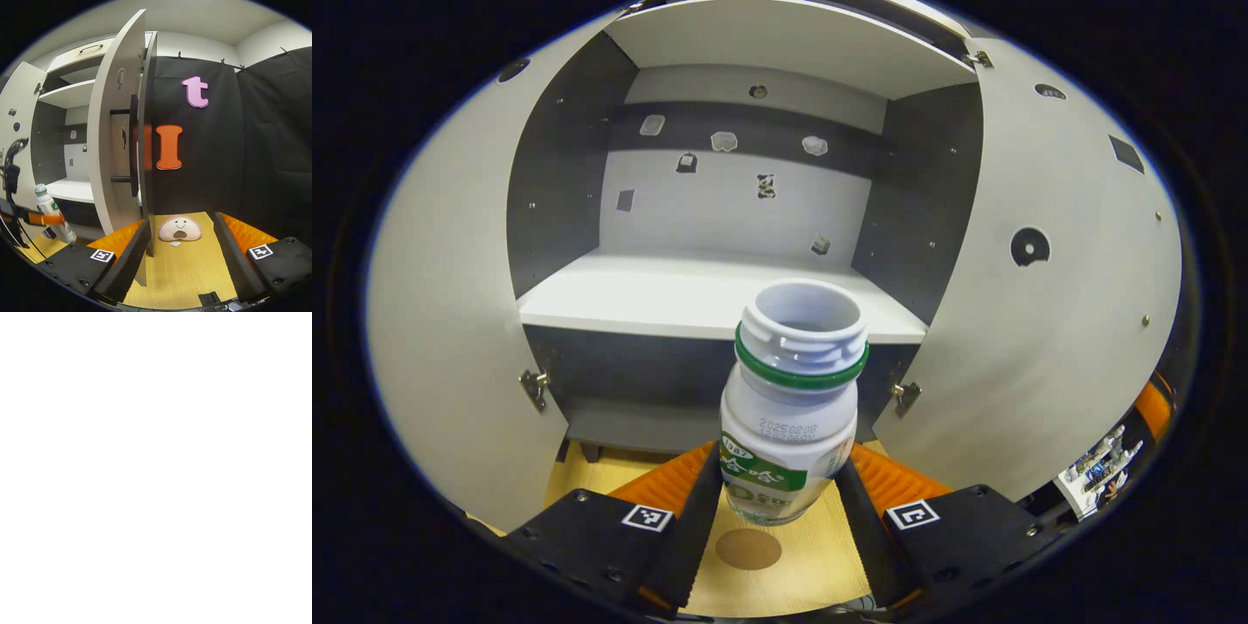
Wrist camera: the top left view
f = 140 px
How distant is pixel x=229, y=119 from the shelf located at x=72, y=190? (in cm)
104.2 cm
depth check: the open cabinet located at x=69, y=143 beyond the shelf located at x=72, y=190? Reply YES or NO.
YES
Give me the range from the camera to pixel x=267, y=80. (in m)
0.611 m
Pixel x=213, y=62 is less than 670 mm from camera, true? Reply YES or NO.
NO
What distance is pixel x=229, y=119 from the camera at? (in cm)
85.4 cm
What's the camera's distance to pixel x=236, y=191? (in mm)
871 mm
